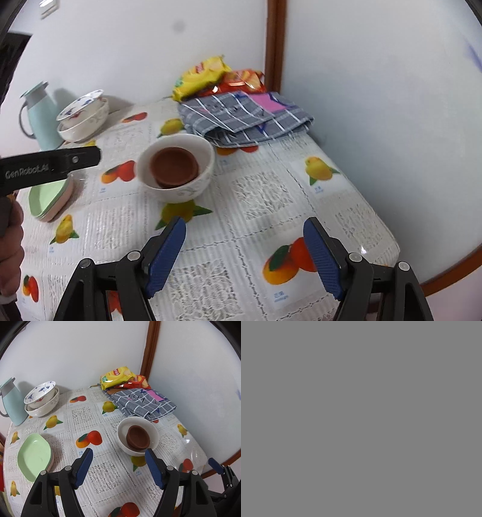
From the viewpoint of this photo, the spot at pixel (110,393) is 43.8 centimetres away.
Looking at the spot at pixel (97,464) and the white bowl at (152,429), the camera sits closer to the spot at pixel (97,464).
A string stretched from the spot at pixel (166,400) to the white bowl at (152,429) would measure 24.6 centimetres.
